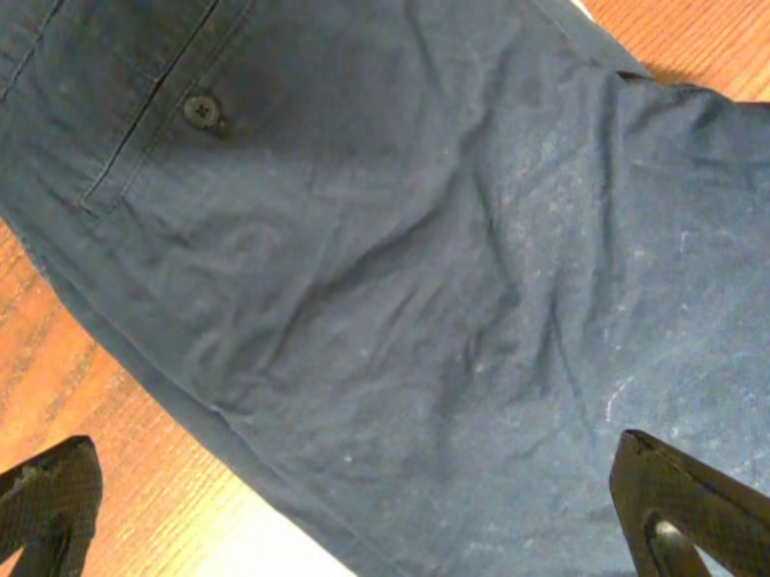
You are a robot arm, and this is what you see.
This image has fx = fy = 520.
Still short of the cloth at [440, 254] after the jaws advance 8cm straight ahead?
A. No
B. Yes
B.
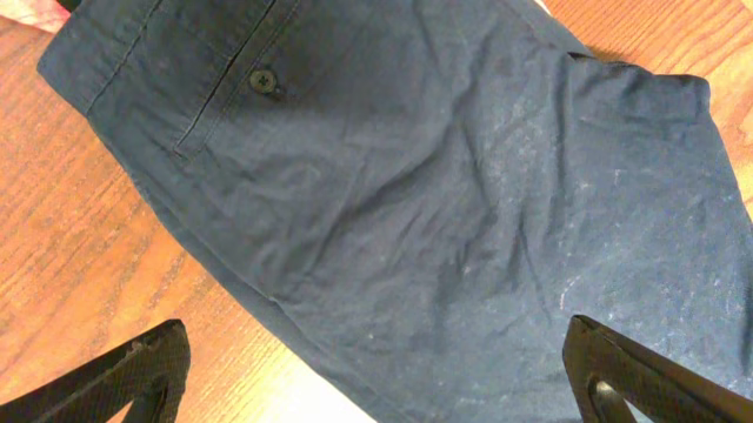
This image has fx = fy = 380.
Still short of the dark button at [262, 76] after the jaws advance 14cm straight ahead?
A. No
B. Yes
B.
